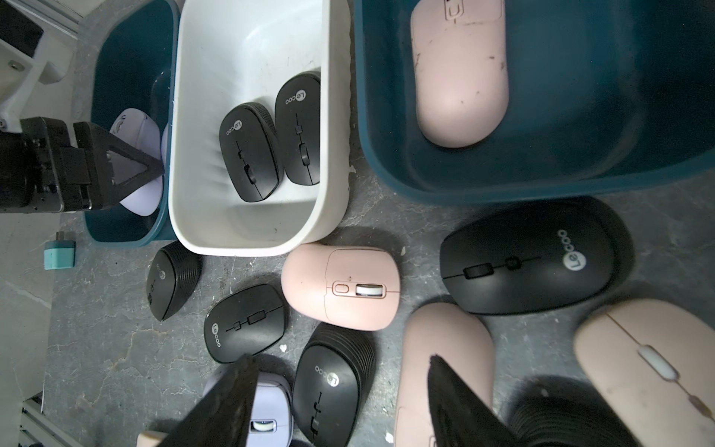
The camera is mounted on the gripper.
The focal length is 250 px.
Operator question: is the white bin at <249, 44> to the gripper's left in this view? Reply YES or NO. YES
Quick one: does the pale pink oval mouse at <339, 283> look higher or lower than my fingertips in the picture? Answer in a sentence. In the picture, the pale pink oval mouse at <339, 283> appears higher than the fingertips.
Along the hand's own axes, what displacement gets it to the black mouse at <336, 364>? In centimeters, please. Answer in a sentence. Using the gripper's own axes, the move from the fingertips to the black mouse at <336, 364> is 0.7 centimeters left, 8.1 centimeters down and 6.0 centimeters forward.
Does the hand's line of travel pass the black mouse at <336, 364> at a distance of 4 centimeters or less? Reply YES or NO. NO
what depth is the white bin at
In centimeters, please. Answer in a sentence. It's 27.7 centimeters away.
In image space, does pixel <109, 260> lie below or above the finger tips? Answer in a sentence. In the 2D image, pixel <109, 260> is above the finger tips.
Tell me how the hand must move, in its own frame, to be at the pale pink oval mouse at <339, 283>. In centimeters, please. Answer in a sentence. It's 0.5 centimeters left, 3.0 centimeters down and 8.3 centimeters forward in the gripper's frame.
